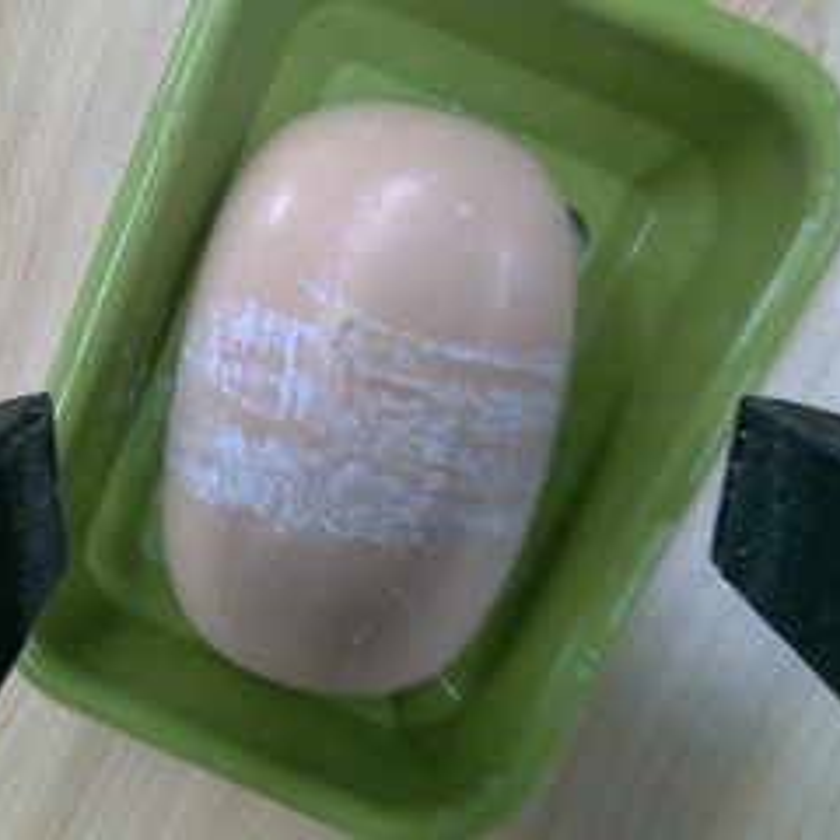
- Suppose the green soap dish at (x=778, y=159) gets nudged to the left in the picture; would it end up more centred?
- Yes
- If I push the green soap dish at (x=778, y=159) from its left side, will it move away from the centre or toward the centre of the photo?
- Away from the centre
